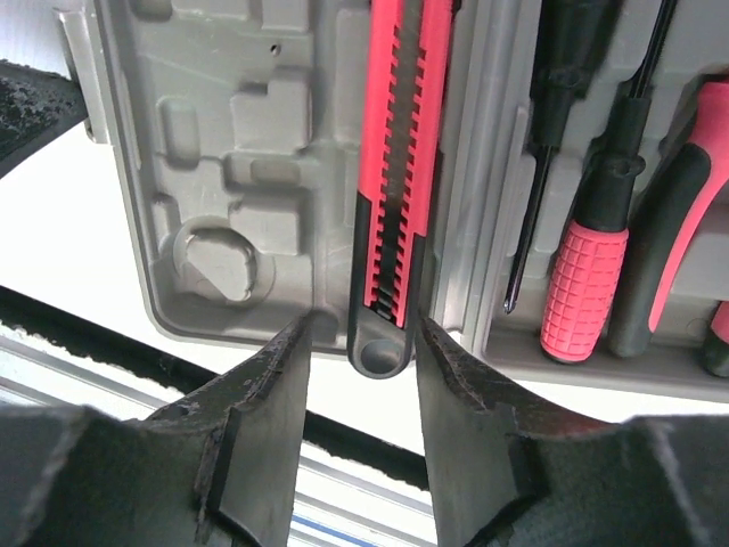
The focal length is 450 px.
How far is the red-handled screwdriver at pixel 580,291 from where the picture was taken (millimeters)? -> ~158 millimeters
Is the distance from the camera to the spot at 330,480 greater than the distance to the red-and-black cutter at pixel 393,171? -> yes
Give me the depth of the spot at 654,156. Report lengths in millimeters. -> ~146 millimeters
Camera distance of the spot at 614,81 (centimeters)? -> ~13.5 centimeters
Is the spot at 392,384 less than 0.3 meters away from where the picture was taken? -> yes
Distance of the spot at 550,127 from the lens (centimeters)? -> ~13.9 centimeters
